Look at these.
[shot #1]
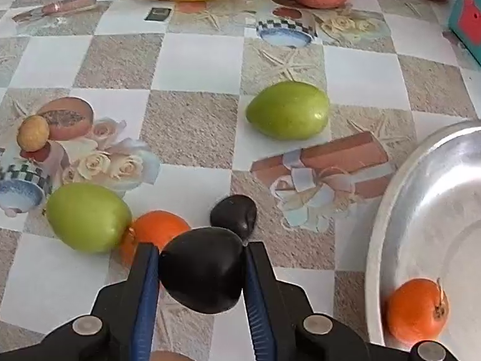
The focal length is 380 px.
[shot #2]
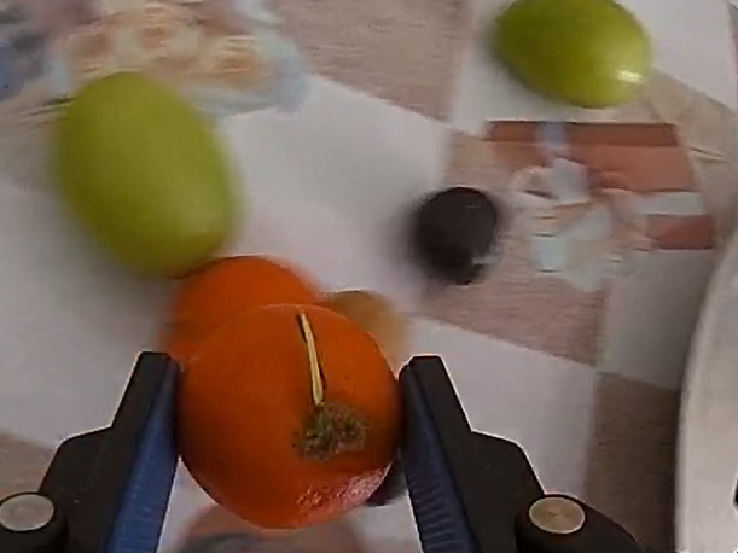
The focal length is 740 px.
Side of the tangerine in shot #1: left.
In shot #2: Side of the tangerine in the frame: left.
